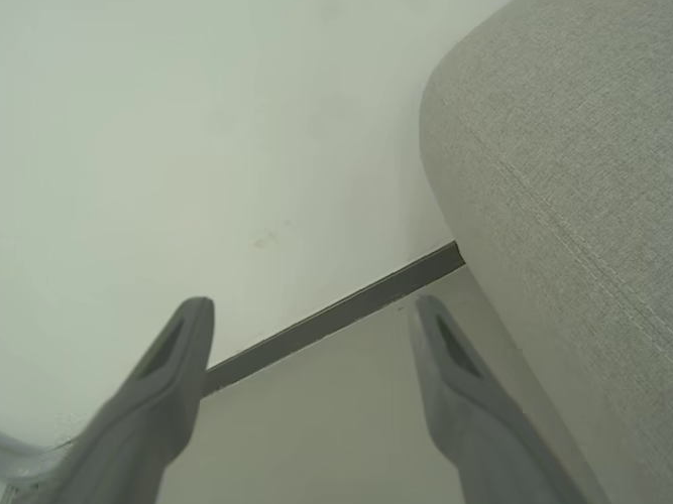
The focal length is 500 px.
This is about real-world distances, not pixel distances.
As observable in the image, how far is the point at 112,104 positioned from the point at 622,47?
0.478 meters

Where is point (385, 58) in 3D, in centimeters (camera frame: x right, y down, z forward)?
(5.3, -20.7, 54.8)

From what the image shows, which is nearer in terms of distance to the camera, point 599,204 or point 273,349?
point 599,204

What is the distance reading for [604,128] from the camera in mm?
275

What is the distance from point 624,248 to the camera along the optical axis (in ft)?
0.769

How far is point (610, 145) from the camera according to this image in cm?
26.6

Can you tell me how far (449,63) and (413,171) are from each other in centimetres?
18.4

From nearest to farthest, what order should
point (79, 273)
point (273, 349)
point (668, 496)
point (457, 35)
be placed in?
point (668, 496) < point (457, 35) < point (79, 273) < point (273, 349)

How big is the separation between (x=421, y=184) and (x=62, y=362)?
1.975ft

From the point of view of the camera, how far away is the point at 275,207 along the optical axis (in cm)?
63.4

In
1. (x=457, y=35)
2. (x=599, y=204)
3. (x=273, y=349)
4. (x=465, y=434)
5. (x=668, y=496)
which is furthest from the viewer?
(x=273, y=349)

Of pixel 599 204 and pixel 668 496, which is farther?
pixel 599 204

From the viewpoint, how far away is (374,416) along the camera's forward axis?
2.055 ft

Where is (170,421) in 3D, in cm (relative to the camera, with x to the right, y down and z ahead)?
(-2.9, 3.0, 8.4)

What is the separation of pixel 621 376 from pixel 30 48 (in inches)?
22.86

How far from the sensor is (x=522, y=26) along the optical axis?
0.399 m

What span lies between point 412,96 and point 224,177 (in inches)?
9.39

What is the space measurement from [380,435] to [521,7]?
1.575 ft

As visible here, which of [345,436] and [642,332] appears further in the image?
[345,436]

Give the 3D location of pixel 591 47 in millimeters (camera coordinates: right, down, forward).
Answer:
(161, -129, 321)

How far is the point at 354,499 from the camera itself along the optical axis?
0.560 metres

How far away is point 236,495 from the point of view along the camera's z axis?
648 mm

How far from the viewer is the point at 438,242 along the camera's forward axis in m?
0.697
